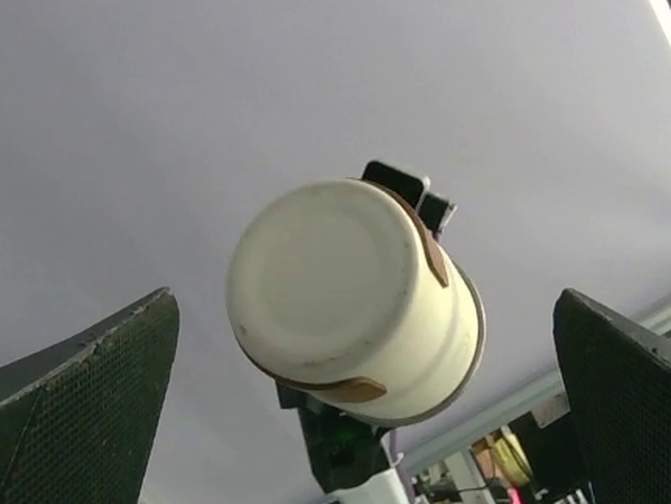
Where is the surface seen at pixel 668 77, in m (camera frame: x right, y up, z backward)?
(0.416, 0.219, -0.726)

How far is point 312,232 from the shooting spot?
0.198m

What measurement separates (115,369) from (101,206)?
2.340ft

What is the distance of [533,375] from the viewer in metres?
0.856

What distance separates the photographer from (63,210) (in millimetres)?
782

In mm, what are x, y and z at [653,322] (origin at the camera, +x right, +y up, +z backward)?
(438, -98, -814)

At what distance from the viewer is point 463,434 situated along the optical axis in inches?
33.69

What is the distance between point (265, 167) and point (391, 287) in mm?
603

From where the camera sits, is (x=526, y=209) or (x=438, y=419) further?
(x=438, y=419)

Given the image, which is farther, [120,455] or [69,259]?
[69,259]

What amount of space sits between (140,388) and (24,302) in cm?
78.3

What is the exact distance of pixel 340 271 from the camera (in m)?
0.190

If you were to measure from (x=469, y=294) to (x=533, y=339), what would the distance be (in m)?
0.645

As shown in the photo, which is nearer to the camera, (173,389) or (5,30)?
(5,30)

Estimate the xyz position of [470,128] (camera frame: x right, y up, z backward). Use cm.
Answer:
(16.9, 15.4, -74.7)

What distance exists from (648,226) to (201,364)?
2.070 ft

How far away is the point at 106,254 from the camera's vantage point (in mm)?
800

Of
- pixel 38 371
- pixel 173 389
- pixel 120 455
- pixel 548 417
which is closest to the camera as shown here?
pixel 38 371

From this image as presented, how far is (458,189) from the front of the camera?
771 millimetres

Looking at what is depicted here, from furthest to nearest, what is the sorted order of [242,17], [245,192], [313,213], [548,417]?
[548,417] → [245,192] → [242,17] → [313,213]

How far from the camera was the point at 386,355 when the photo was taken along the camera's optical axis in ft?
0.595

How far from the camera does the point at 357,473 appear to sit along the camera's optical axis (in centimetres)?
45.7

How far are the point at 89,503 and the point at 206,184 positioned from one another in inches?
27.00
